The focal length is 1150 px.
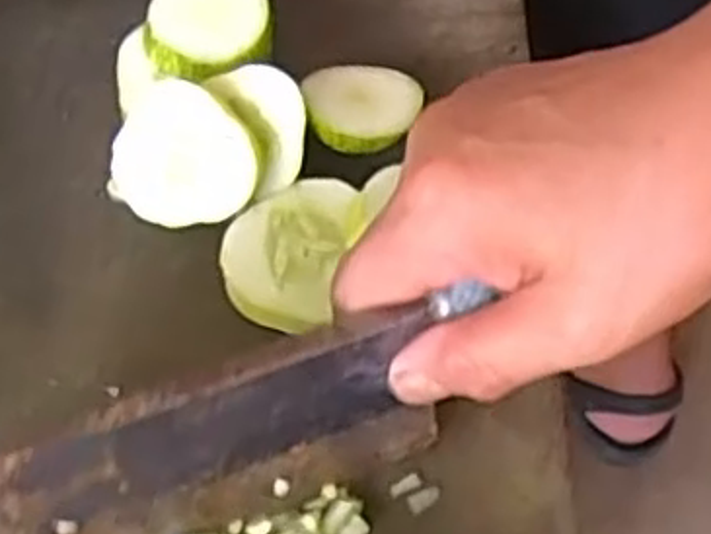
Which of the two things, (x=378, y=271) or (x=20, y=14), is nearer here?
(x=378, y=271)

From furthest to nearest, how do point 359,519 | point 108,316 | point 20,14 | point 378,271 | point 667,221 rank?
point 20,14 → point 108,316 → point 359,519 → point 378,271 → point 667,221

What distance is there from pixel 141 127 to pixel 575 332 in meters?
0.19

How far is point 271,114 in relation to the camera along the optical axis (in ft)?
1.32

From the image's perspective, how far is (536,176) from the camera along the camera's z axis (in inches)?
10.52

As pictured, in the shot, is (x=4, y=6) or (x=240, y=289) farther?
(x=4, y=6)

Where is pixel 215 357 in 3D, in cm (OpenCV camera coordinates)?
(-4.8, 3.1, 39.3)

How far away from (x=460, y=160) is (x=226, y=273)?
0.14 meters

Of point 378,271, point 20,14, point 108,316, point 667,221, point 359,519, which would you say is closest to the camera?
point 667,221

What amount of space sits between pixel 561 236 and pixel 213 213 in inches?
6.62

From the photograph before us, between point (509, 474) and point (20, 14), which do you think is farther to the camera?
point (20, 14)

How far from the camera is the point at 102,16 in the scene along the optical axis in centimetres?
45.5

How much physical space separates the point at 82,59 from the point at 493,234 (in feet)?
0.77

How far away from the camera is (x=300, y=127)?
15.79 inches

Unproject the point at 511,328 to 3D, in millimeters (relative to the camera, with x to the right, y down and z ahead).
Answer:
(39, 15, 285)

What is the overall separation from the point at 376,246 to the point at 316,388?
0.153 ft

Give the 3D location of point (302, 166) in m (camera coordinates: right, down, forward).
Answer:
(-0.019, -0.035, 0.405)

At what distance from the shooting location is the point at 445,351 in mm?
299

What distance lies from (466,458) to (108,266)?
14.1cm

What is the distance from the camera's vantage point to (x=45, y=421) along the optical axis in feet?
1.24

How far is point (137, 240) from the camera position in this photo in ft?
1.34

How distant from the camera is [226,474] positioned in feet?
1.08

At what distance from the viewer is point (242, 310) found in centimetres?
39.1
